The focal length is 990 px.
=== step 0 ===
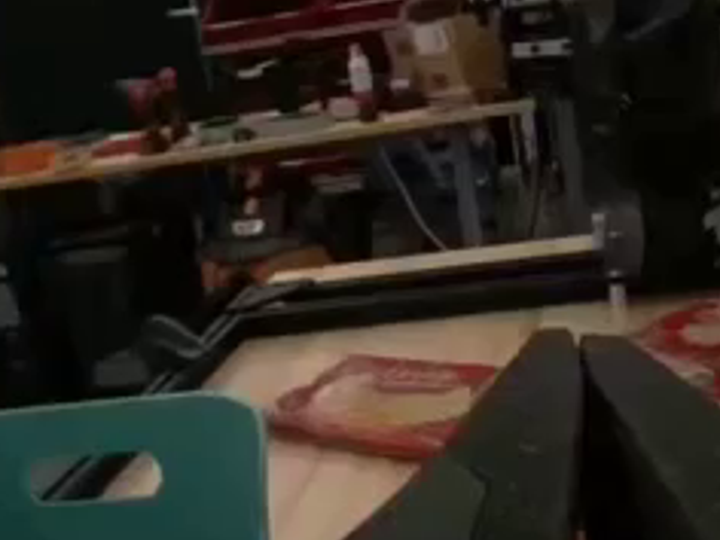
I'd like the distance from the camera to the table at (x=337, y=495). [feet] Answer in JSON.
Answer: {"result_ft": 1.8}
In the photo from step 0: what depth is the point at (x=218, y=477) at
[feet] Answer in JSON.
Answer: {"result_ft": 1.4}
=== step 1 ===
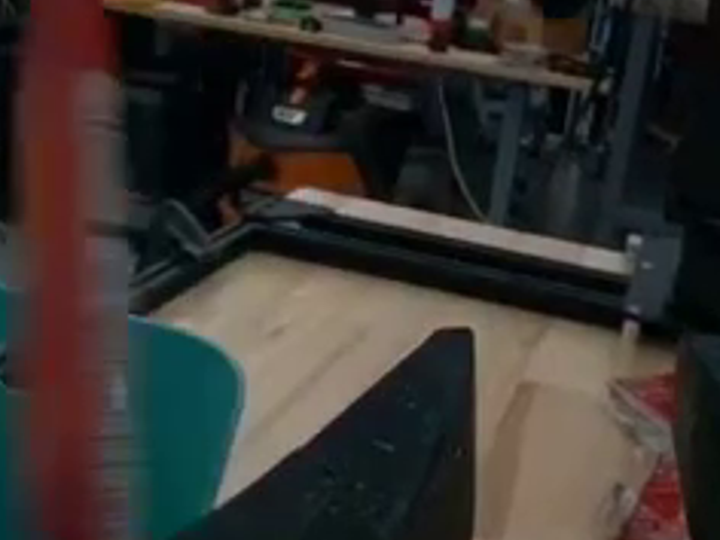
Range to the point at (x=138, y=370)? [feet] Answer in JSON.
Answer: {"result_ft": 1.3}
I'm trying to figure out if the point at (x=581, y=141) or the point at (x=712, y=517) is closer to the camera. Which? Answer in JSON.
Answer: {"result": "point at (x=712, y=517)"}
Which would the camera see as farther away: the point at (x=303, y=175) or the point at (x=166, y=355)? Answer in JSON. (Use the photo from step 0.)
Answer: {"result": "point at (x=303, y=175)"}
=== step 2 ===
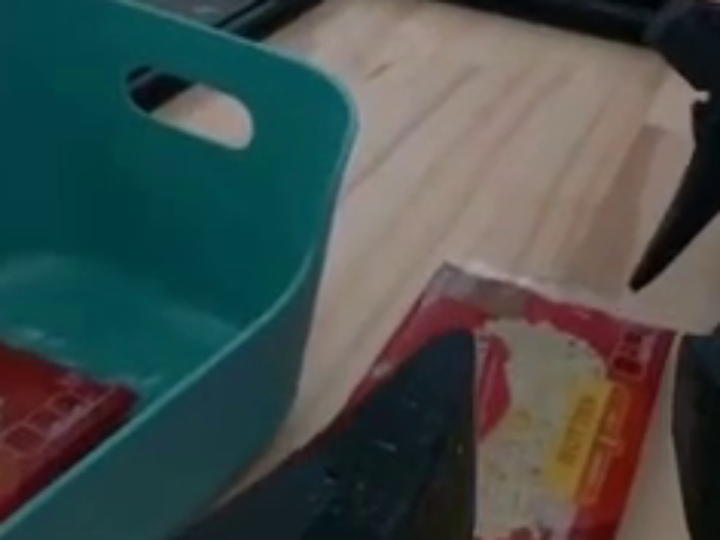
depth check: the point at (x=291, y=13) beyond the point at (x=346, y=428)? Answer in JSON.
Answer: {"result": true}
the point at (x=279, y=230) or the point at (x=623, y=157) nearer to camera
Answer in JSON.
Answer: {"result": "point at (x=279, y=230)"}
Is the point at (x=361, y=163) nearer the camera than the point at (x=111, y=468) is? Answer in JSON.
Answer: {"result": false}
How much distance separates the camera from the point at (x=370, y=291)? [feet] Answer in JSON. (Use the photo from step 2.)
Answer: {"result_ft": 1.4}
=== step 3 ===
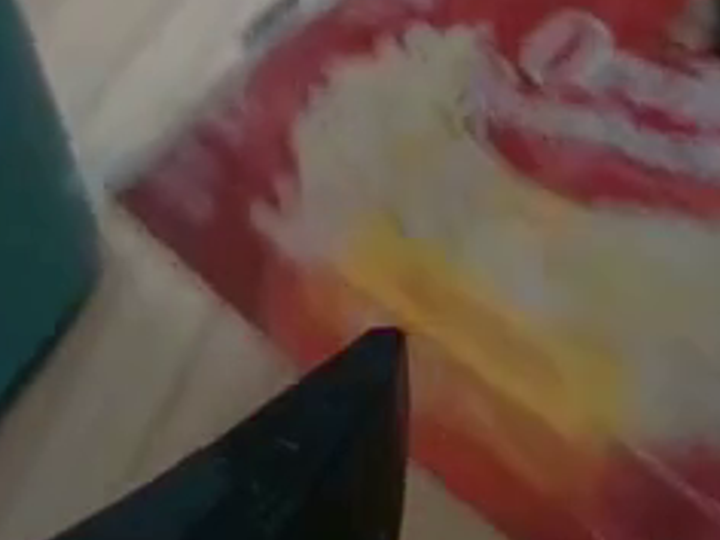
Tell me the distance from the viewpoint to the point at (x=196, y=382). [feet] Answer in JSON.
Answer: {"result_ft": 0.9}
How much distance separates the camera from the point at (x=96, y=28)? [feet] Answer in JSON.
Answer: {"result_ft": 1.4}
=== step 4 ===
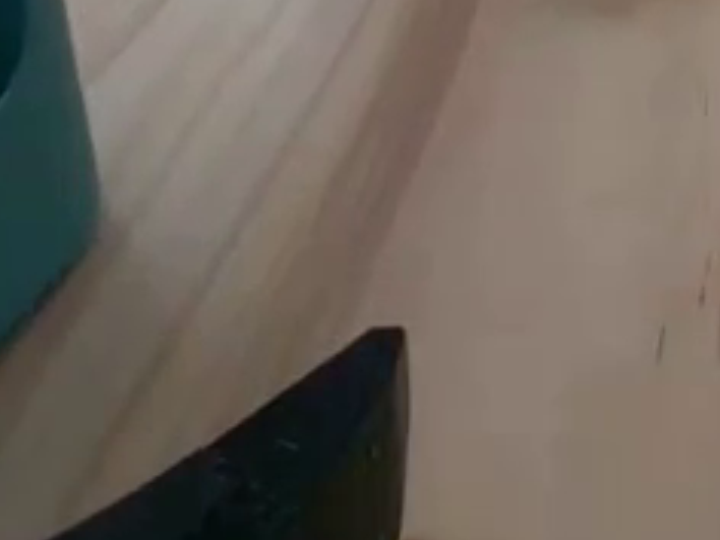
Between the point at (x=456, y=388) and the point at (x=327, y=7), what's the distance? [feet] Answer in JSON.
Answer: {"result_ft": 0.7}
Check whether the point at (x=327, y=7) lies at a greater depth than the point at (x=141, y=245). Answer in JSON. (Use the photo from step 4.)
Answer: {"result": true}
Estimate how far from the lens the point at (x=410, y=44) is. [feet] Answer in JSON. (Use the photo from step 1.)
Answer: {"result_ft": 10.4}
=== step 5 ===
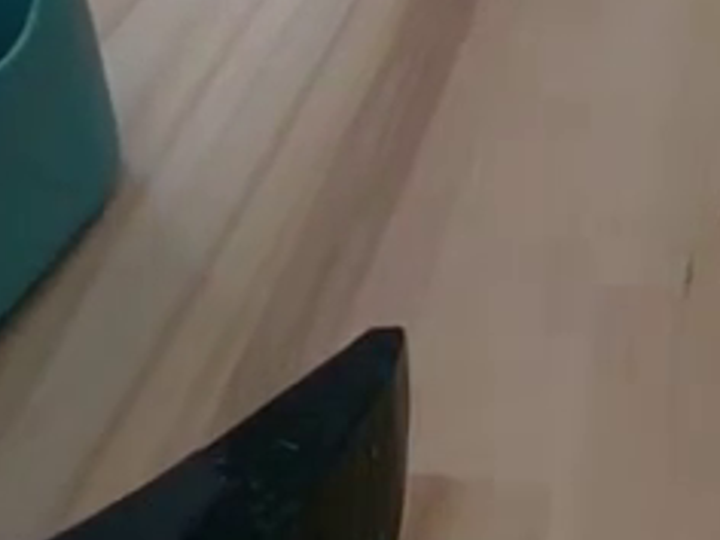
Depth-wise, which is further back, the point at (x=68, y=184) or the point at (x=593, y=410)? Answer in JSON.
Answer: {"result": "point at (x=68, y=184)"}
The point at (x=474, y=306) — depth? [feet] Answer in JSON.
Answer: {"result_ft": 0.9}
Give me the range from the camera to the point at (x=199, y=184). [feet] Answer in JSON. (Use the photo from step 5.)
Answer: {"result_ft": 1.1}
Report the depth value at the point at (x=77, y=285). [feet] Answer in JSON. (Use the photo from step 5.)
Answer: {"result_ft": 1.0}
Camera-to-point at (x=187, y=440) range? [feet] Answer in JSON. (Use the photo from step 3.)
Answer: {"result_ft": 0.9}
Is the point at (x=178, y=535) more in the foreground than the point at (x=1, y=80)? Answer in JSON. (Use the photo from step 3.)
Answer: {"result": true}
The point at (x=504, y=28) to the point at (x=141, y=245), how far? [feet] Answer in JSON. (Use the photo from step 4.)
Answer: {"result_ft": 0.6}
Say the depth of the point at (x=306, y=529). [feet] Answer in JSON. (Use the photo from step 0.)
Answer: {"result_ft": 1.8}
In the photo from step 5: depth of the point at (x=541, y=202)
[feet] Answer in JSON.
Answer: {"result_ft": 1.0}
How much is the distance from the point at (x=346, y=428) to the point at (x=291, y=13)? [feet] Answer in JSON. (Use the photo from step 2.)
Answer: {"result_ft": 2.1}
